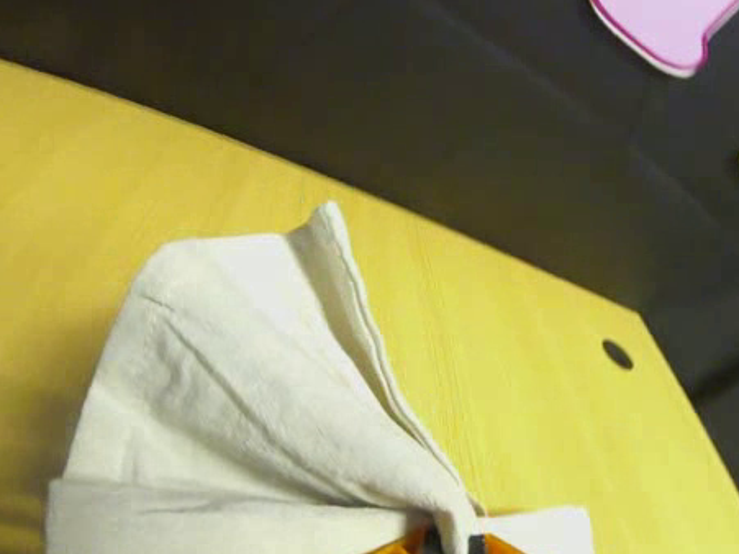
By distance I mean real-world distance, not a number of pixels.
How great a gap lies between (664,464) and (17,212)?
662 mm

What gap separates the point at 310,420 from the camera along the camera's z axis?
5.25 inches

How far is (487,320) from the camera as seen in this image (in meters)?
0.511

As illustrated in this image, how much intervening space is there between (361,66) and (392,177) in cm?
15.2

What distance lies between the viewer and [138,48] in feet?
1.341

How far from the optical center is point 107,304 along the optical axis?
0.994ft

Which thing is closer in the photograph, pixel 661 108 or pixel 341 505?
pixel 341 505

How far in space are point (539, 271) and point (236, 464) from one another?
0.592m

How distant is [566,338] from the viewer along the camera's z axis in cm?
56.9

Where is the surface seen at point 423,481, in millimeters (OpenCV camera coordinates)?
(13, 62, 130)

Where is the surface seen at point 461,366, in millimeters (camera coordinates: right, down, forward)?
(77, 87, 436)

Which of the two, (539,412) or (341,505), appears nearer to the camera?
(341,505)

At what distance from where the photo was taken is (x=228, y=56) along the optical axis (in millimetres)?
414

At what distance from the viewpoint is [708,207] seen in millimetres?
501

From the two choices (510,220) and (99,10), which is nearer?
(99,10)

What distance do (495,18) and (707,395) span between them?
78.4 cm

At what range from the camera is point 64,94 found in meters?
0.452

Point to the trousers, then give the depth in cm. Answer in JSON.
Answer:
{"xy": [246, 426], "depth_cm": 13.1}
